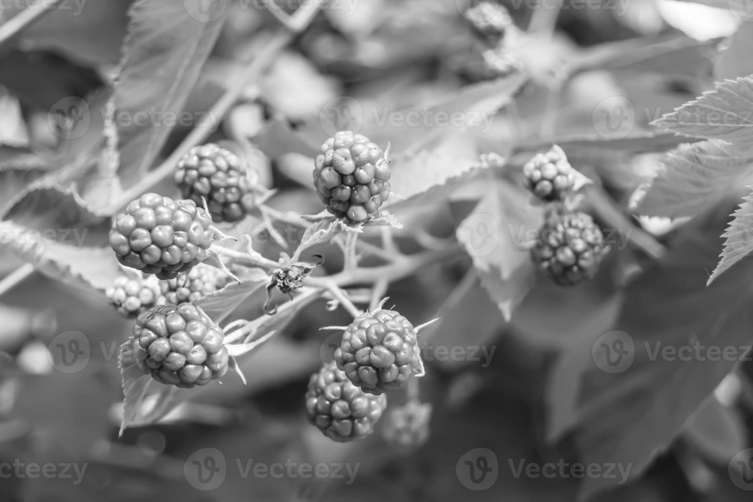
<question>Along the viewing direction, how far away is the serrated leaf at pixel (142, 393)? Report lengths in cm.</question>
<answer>19.3 cm</answer>
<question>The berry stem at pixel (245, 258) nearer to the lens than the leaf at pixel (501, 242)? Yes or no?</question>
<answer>Yes</answer>
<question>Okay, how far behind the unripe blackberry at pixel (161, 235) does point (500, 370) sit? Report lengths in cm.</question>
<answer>11.9 cm</answer>
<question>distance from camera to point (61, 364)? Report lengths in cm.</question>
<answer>27.6 cm</answer>
